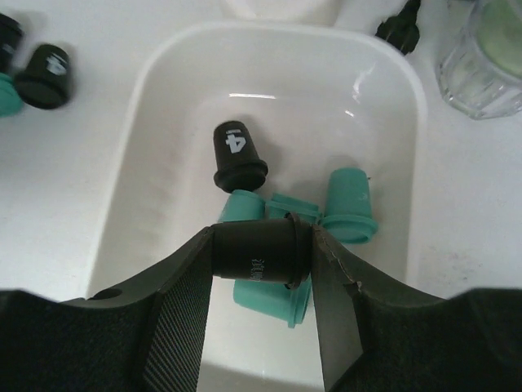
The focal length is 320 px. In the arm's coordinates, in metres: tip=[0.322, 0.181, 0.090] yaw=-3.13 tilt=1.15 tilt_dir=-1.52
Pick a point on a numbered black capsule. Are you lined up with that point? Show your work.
Numbered black capsule: at (241, 171)
Going straight down, the gripper lands at: (251, 236)
Gap right in the picture ≈ -0.012 m
Gap up in the picture ≈ 0.049 m
Picture right, in the arm's axes = (cos(yaw), sin(yaw)) = (cos(-3.13), sin(-3.13)) = (-1.000, -0.012)
Picture up, in the arm's axes = (-sin(yaw), cos(yaw)) = (0.012, -1.000)
Move = gap right × picture right + gap up × picture up = -0.012 × (-1.000, -0.012) + 0.049 × (0.012, -1.000) = (0.013, -0.049) m
Goal = tip + move = (0.322, 0.181) + (0.013, -0.049) = (0.335, 0.132) m
Length of the move = √(0.013² + (-0.049)²) = 0.051 m
Lined up (within 0.02 m)? 0.051 ≥ 0.02, so no
